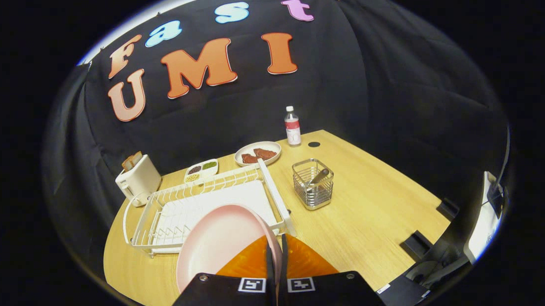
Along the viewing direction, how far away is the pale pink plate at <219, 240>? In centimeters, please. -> Maybe 18.5 cm.
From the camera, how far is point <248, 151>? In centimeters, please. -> Close to 70.7 cm.
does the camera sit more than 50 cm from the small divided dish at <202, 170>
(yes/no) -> yes
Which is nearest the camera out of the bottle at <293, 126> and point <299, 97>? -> The bottle at <293, 126> is nearer.
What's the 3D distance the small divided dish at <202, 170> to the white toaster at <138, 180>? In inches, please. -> Around 10.8 in, point to point.
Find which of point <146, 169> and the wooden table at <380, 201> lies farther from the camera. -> I'd go with point <146, 169>.
